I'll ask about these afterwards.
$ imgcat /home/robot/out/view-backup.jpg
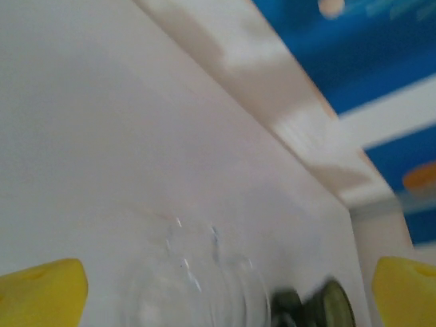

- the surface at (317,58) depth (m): 0.518
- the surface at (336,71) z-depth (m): 0.539
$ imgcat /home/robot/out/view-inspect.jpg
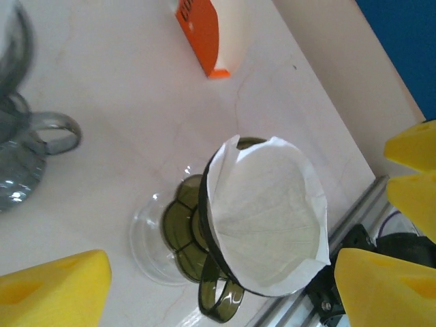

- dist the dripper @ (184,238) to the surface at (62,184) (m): 0.150
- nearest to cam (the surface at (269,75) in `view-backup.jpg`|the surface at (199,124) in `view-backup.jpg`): surface at (199,124) in `view-backup.jpg`
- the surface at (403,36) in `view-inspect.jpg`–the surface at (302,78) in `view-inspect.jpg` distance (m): 0.210
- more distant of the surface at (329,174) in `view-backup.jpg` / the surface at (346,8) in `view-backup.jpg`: surface at (329,174) in `view-backup.jpg`
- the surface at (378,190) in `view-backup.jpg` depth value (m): 0.840
